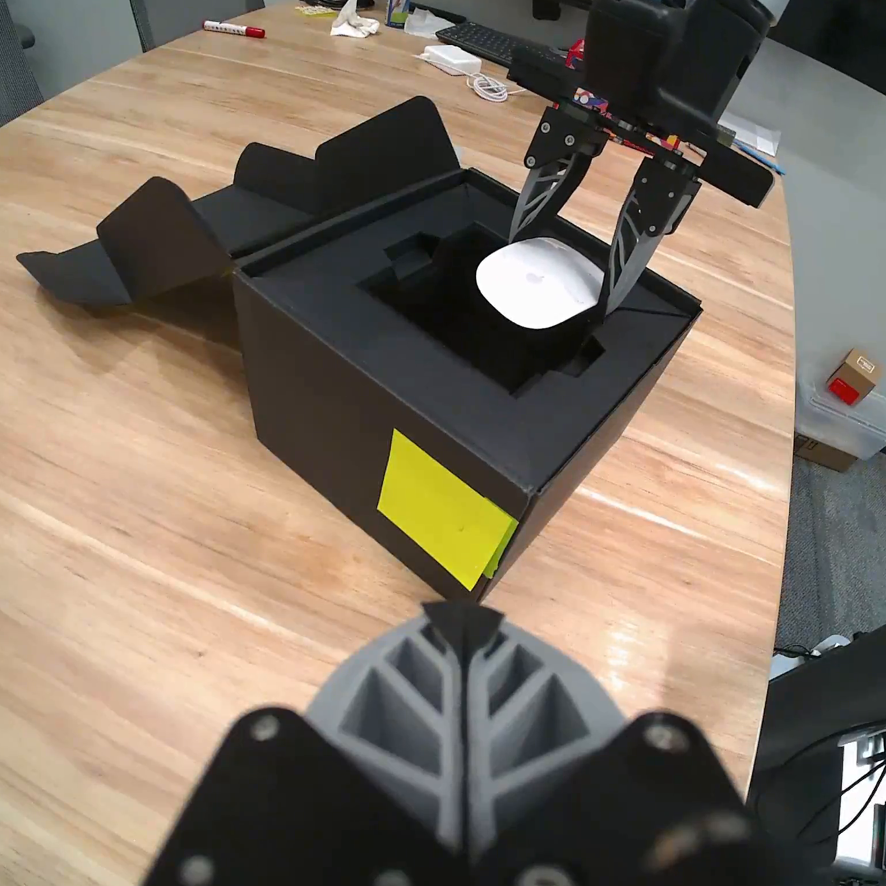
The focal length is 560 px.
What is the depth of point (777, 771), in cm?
77.5
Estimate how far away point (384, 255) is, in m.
0.351
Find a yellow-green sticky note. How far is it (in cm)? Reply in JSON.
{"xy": [440, 520], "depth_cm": 31.9}
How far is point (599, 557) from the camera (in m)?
0.423
